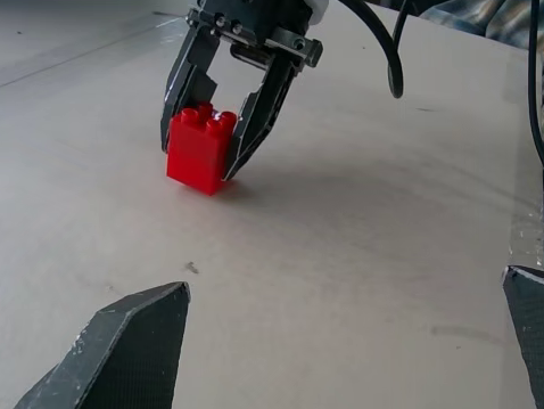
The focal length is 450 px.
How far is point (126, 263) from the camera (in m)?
0.210
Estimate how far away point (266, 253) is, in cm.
23.1
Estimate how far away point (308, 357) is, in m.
0.189
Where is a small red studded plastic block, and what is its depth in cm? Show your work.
Position in the image: (200, 131)
Endpoints: (191, 185), (207, 102)
Size in the image = sqrt((207 - 191)**2 + (185 - 102)**2) = 85 px
Real size ~ 4.6 cm
Depth = focal length * real size / size in the image = 450 * 4.6 / 85 = 24.4 cm
